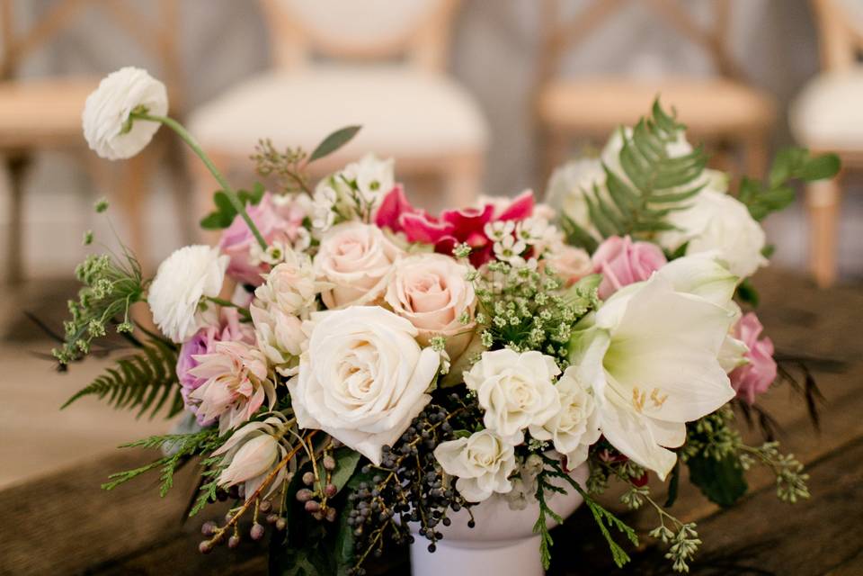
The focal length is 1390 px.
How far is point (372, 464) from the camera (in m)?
0.904
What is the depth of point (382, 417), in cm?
87.2
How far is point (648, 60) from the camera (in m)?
3.066
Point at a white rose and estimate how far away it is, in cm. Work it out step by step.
Pixel: (361, 378)
Edges: (342, 441), (383, 310)
Span in the image = √((383 - 342)² + (441 - 310)²) = 137 px
True span ≈ 8.7 cm
Depth = focal length × true span / span in the image = 1390 × 8.7 / 137 = 88.3 cm
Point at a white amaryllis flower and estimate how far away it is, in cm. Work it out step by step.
Pixel: (655, 361)
Edges: (628, 456), (684, 258)
Span in the image = √((684 - 628)² + (456 - 258)²) = 206 px
True span ≈ 13.2 cm
Depth = focal length × true span / span in the image = 1390 × 13.2 / 206 = 89.1 cm
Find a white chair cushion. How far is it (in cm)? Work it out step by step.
Pixel: (340, 103)
Edges: (194, 112), (483, 117)
Span in the image = √((483 - 194)² + (117 - 112)²) = 289 px
True span ≈ 46.6 cm
Depth = focal length × true span / span in the image = 1390 × 46.6 / 289 = 224.1 cm
